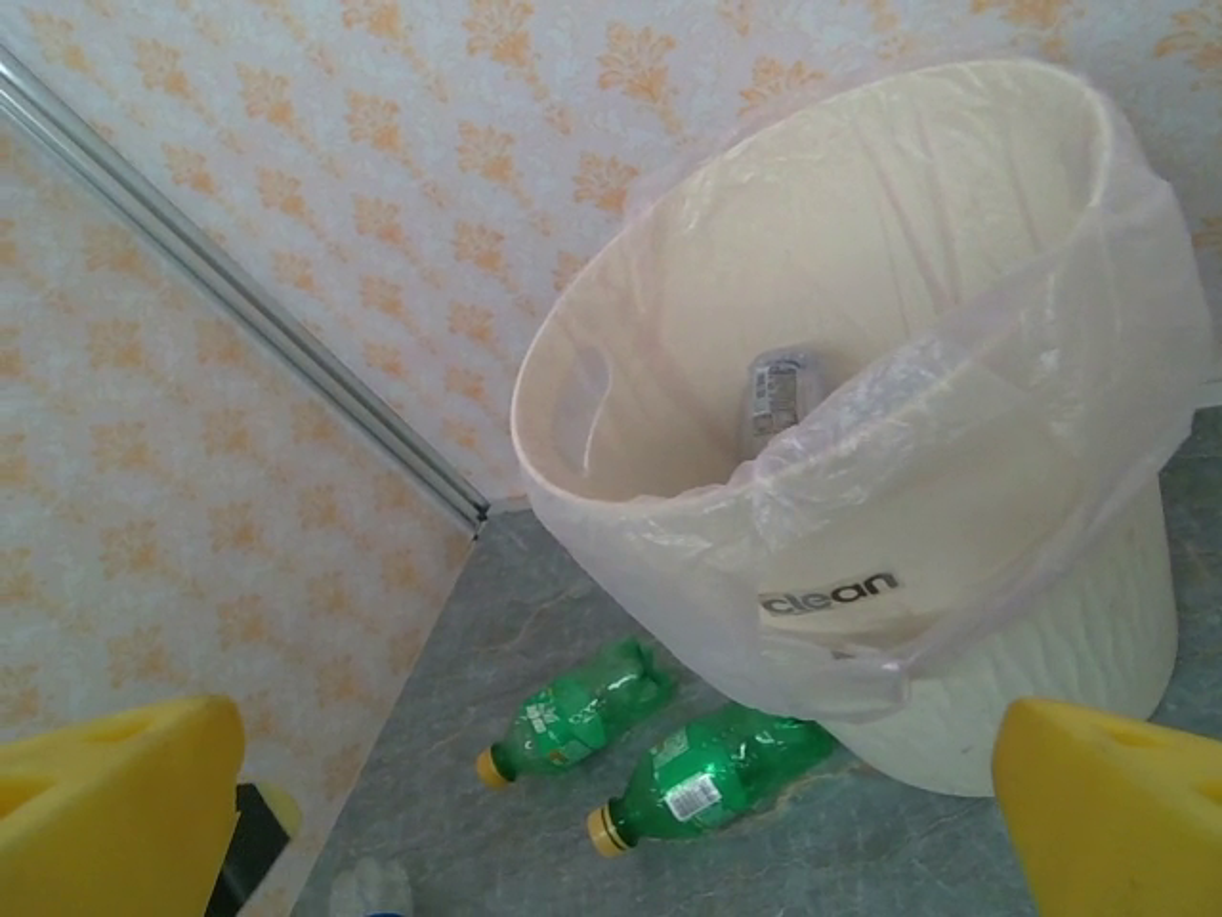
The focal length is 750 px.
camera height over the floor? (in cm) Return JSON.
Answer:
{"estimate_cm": 44.8}
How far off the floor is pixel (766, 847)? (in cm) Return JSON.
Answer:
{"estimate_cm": 0.0}
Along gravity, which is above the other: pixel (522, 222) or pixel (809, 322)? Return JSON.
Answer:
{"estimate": "pixel (522, 222)"}
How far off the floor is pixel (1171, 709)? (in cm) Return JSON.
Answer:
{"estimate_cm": 0.0}
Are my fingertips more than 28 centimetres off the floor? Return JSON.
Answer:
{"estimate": true}
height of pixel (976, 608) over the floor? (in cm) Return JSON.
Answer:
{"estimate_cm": 21.8}
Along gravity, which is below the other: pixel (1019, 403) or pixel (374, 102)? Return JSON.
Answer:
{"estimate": "pixel (1019, 403)"}
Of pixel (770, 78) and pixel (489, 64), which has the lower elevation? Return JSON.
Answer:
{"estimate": "pixel (770, 78)"}
